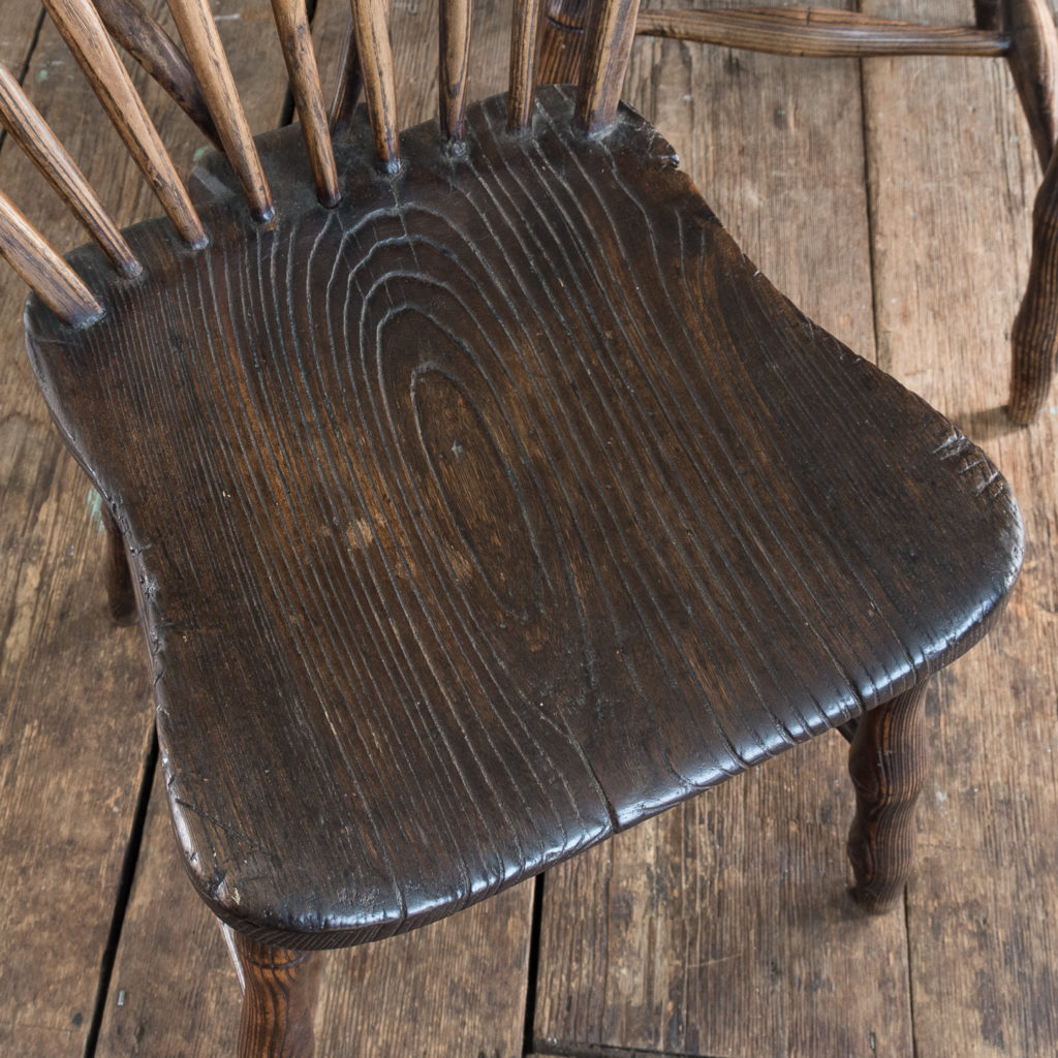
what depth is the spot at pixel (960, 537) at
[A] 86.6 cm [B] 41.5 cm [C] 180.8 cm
A
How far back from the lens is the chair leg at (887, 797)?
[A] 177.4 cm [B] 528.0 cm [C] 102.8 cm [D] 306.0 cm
C
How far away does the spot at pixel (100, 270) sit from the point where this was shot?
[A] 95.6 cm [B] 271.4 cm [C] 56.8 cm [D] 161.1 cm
A
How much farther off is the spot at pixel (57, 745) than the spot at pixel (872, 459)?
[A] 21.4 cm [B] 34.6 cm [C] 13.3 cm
B
